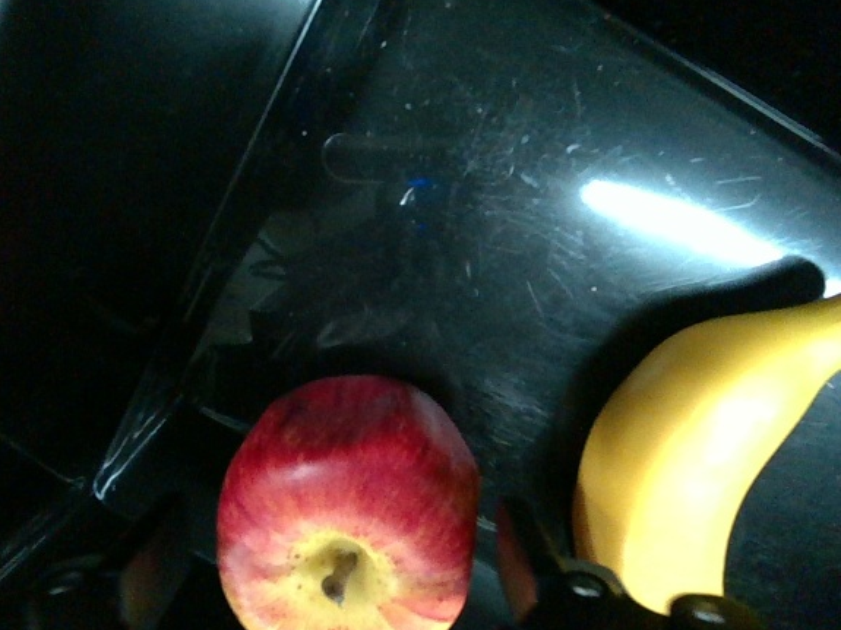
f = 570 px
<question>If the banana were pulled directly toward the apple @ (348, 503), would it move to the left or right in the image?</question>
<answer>left</answer>
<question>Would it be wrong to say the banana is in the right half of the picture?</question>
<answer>no</answer>
